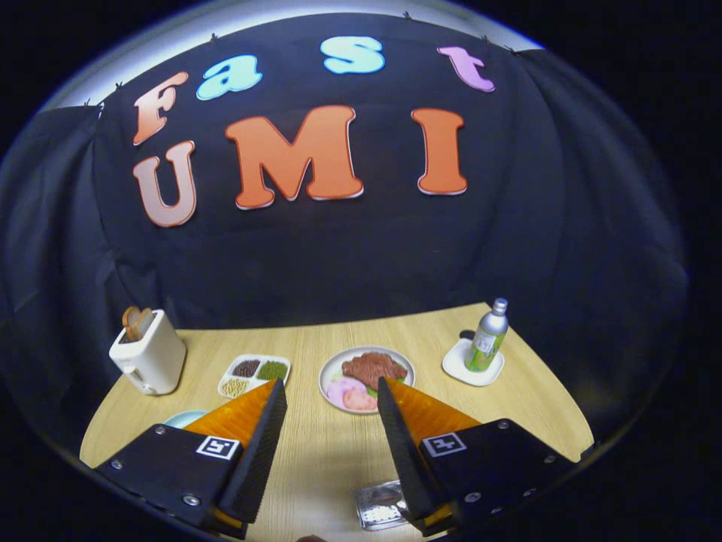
estimated depth of point 471,382: 16.9in
est. distance point 471,382 to point 278,145: 31.4in
distance from point 449,312 to point 385,126: 25.3in
point 385,126 camera depth: 21.6in
point 278,145 depth estimate: 21.8in
line length point 317,442 to point 494,138: 37.8in
closest between point 449,312 and point 316,421: point 316,421
sensor-to-point 317,442 distance: 12.7in
